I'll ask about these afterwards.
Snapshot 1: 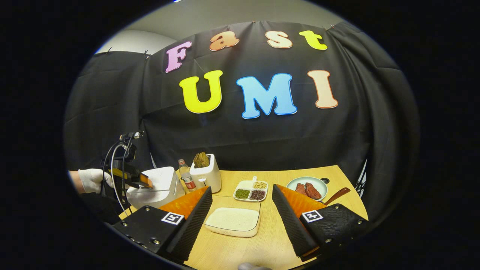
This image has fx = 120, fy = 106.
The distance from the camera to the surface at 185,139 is 83 centimeters.
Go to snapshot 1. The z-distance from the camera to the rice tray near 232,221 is 34 centimeters.
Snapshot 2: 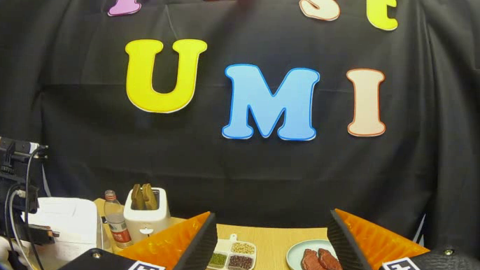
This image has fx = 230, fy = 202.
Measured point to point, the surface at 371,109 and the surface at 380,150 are 19 centimeters apart.
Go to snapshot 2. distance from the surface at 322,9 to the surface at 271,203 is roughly 89 centimeters
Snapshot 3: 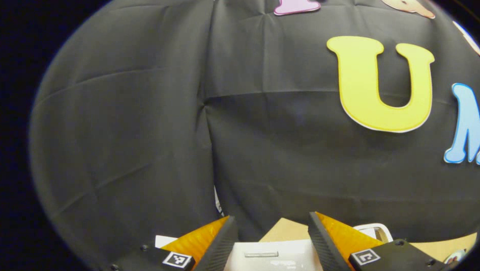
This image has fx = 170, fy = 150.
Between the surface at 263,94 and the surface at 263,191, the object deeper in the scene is the surface at 263,191.
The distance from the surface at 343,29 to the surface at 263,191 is 77 centimeters.
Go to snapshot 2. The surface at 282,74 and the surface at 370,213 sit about 75 centimeters from each other.
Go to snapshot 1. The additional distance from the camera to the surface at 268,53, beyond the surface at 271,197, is 12 centimeters.
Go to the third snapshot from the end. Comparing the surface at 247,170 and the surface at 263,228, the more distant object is the surface at 247,170.
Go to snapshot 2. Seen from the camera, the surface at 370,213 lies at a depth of 79 centimeters.
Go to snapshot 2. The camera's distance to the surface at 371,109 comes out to 75 centimeters.
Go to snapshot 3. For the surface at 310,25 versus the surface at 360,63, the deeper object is the surface at 310,25.
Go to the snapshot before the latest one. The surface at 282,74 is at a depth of 75 centimeters.
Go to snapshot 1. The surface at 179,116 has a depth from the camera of 79 centimeters.
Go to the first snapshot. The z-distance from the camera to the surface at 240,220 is 34 centimeters.
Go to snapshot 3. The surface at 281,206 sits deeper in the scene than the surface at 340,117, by 19 centimeters.
